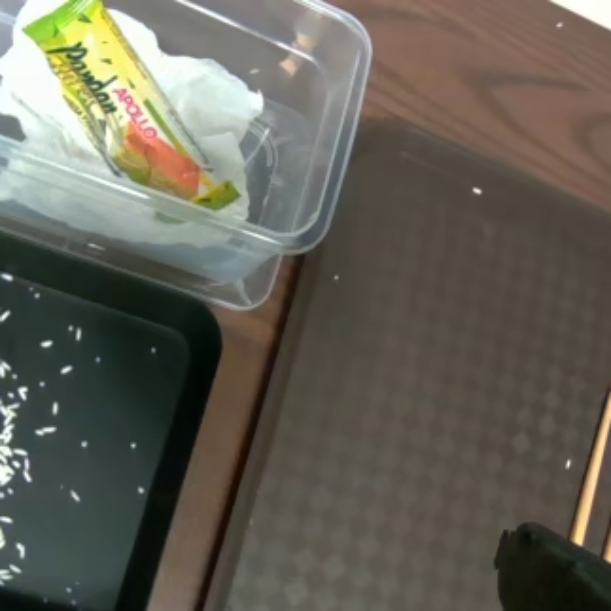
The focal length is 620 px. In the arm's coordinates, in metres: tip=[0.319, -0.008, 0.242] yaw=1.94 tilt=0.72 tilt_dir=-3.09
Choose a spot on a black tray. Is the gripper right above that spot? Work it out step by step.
Black tray: at (148, 426)
Where the gripper would land: (111, 501)
Offset right in the picture ≈ 0.019 m
Offset up in the picture ≈ 0.041 m
Picture right, in the arm's axes = (cos(yaw), sin(yaw)) = (cos(1.94), sin(1.94)) = (-0.361, 0.933)
Picture up, in the arm's axes = (-sin(yaw), cos(yaw)) = (-0.933, -0.361)
Move = offset right * picture right + offset up * picture up = 0.019 * (-0.361, 0.933) + 0.041 * (-0.933, -0.361) = (-0.045, 0.003) m
Target = tip + move = (0.319, -0.008) + (-0.045, 0.003) = (0.274, -0.005) m
Length of the move = sqrt((-0.045)^2 + 0.003^2) = 0.045 m
Lined up (within 0.02 m)? 0.045 >= 0.02, so no
